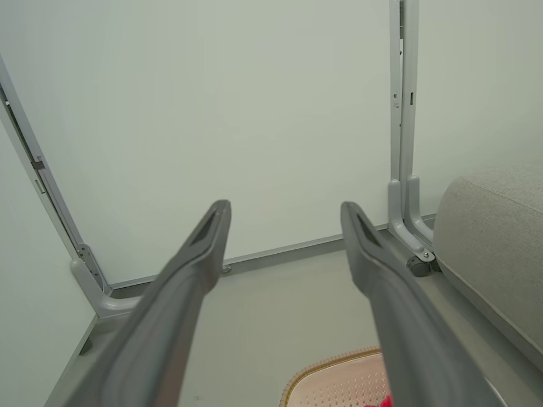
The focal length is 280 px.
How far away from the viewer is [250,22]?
0.650m

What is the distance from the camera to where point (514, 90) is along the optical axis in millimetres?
807

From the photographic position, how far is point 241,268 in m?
0.973

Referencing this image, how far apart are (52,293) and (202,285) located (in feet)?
2.420

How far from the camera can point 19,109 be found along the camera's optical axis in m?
0.642

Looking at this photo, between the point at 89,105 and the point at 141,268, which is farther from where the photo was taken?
the point at 141,268

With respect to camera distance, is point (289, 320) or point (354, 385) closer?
point (354, 385)

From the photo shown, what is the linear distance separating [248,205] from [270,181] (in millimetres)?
100

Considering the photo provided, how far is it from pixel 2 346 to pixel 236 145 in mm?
631

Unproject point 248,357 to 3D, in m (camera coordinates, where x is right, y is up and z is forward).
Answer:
(-0.054, -0.366, 0.665)

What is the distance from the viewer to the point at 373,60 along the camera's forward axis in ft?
2.392

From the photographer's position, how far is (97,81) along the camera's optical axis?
2.131 ft

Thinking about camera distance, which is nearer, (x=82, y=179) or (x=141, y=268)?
(x=82, y=179)

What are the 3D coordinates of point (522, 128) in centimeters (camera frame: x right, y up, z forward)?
(83.1, 24.8, 86.4)

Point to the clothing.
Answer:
[384,402]

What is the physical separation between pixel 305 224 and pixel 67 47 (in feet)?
2.537

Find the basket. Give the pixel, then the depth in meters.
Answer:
[333, 382], 0.474 meters

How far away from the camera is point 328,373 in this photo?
1.530 feet

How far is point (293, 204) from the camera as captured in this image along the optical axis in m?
0.861
